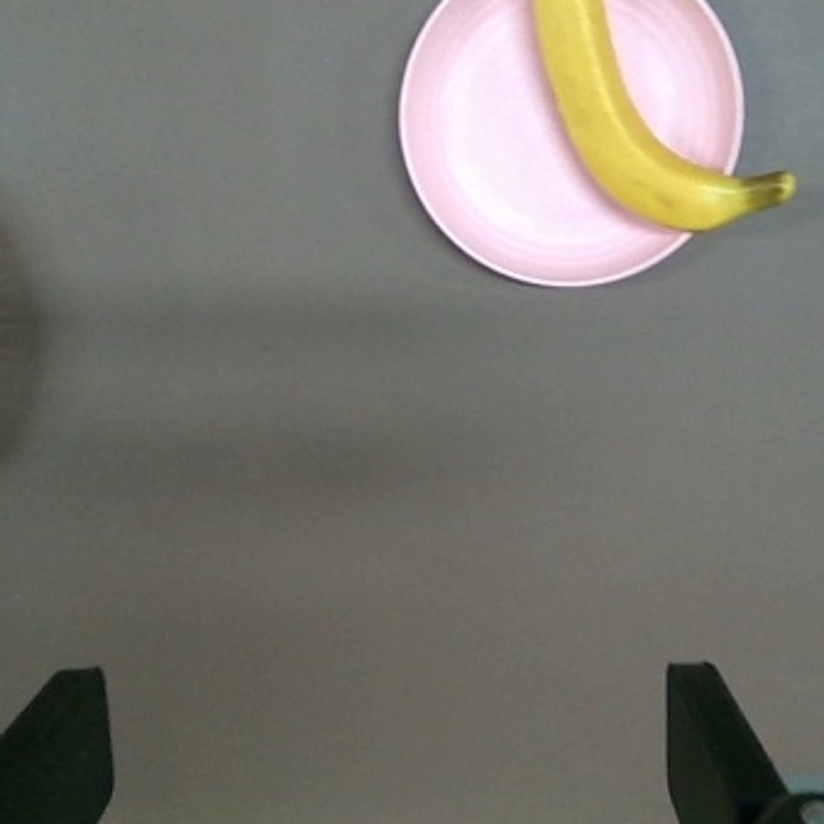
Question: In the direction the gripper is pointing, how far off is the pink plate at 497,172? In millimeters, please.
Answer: 415 mm from the fingertips.

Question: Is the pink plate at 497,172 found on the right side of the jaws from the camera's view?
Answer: yes

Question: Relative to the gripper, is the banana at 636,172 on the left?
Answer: no

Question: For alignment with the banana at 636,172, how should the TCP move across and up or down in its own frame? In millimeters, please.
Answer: In the end effector's frame, pointing the fingers straight at the banana at 636,172 calls for a shift of 117 mm to the right and 108 mm up.

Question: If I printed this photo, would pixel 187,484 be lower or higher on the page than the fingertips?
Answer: Pixel 187,484 is higher in the photo.

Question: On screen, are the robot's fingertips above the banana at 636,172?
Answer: No.

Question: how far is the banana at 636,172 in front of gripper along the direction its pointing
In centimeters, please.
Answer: Approx. 37.4 cm.

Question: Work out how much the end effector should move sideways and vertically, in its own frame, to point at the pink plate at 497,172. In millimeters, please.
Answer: The gripper should go 42 mm to the right and 110 mm up.

